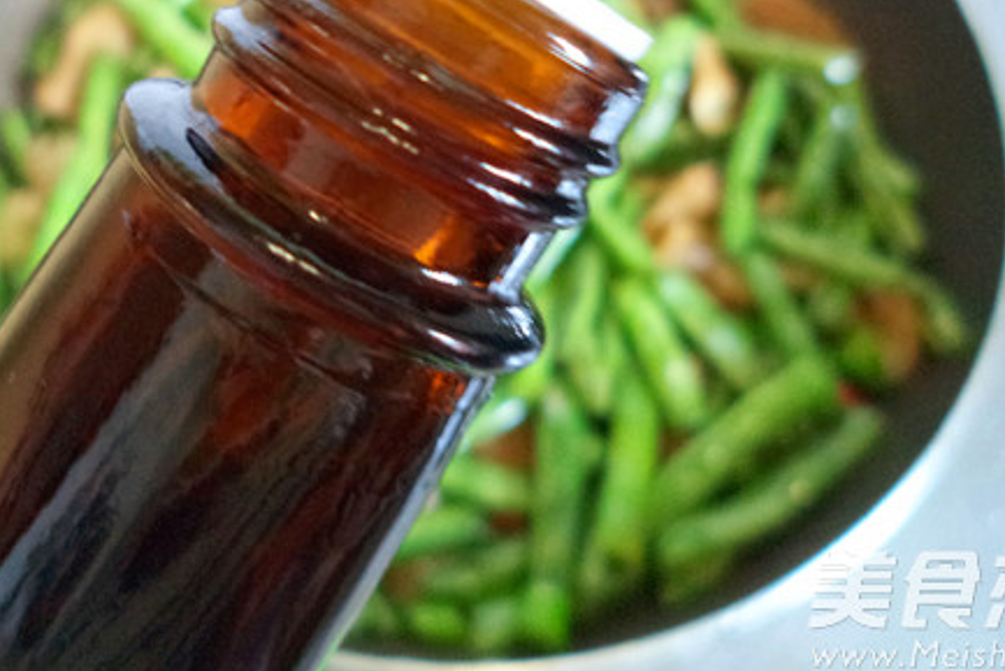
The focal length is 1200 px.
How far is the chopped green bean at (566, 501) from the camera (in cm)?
17.8
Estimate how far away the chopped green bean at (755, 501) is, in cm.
17.3
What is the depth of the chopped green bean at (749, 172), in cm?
21.1
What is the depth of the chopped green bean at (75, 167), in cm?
20.4
